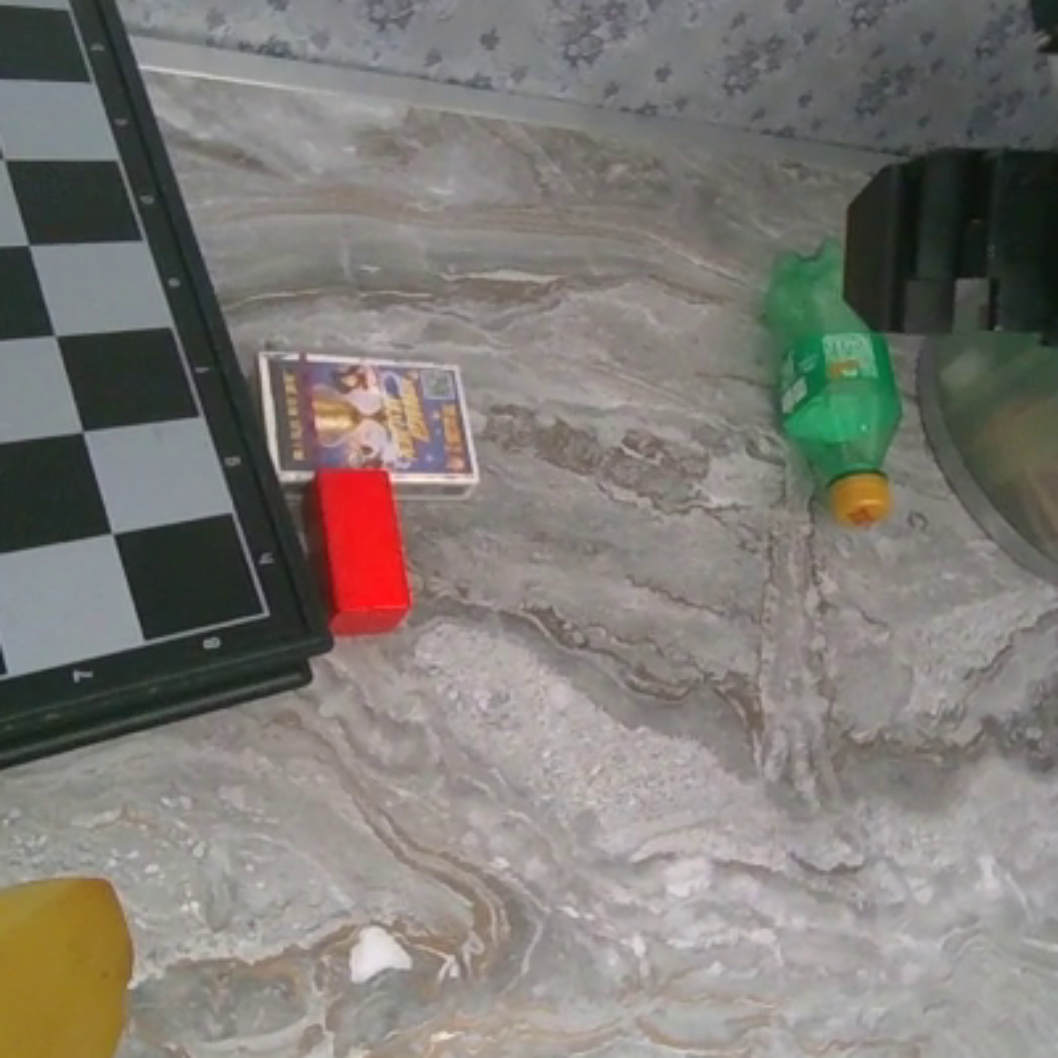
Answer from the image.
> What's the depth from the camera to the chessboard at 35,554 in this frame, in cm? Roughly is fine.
Around 33 centimetres.
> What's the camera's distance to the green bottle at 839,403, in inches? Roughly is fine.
Estimated at 21 inches.
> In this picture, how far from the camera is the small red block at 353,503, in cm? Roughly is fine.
The camera is 40 centimetres from the small red block at 353,503.
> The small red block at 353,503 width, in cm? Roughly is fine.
Probably around 3 centimetres.
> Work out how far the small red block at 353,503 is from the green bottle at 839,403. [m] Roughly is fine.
The distance is about 0.26 metres.
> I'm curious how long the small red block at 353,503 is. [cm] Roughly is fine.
6 centimetres end to end.
